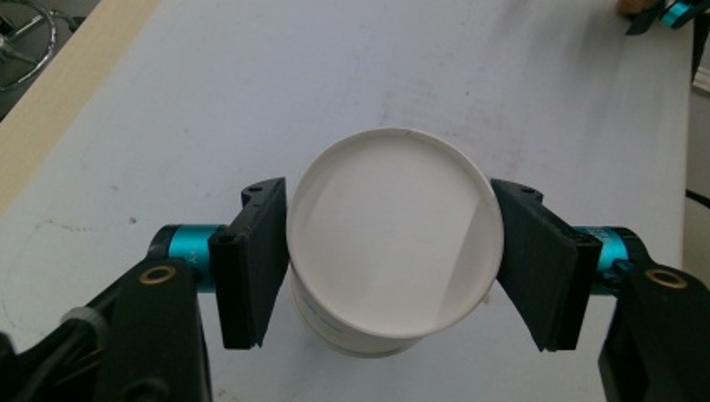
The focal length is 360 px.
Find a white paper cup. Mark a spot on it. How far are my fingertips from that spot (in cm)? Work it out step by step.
Where the fingertips would meet: pixel (386, 225), depth ~ 11.4 cm
White paper cup: pixel (396, 221), depth ~ 8.9 cm
Forward = object depth - fingertip depth = 8.9 - 11.4 = -2.5 cm
Right of the fingertips ~ 0.0 cm
Down from the fingertips ~ -0.2 cm
Total distance = sqrt(forward**2 + right**2 + down**2) = sqrt((-2.5)**2 + 0.0**2 + (-0.2)**2) = 2.5 cm
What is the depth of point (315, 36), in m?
0.343
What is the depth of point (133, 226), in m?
0.276
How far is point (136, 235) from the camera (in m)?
0.274
